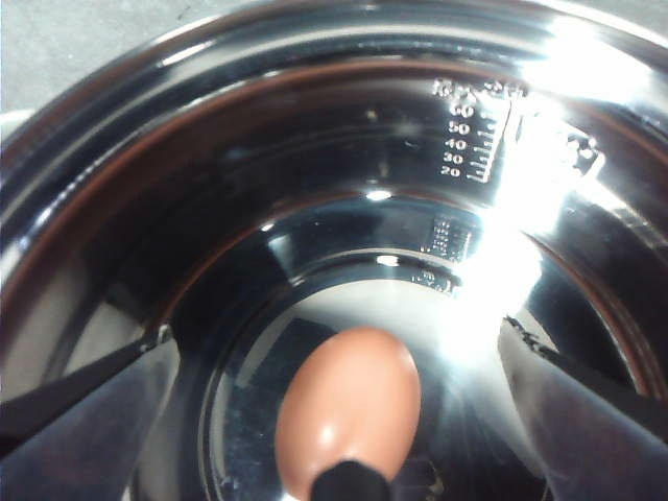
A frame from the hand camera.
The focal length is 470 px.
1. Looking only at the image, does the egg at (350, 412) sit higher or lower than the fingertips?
The egg at (350, 412) is lower in the image.
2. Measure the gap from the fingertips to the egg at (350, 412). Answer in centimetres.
I estimate 2 centimetres.
